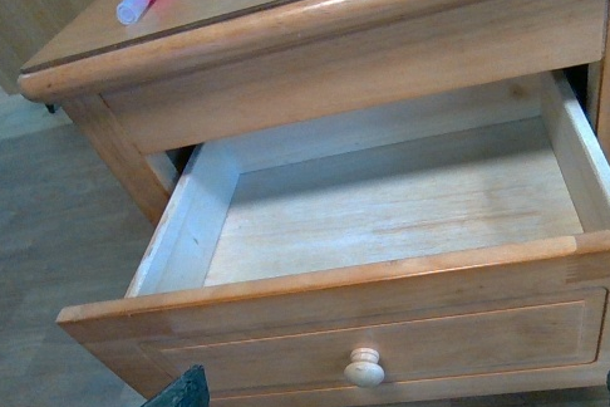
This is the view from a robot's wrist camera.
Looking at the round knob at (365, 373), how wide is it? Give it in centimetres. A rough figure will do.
2 cm.
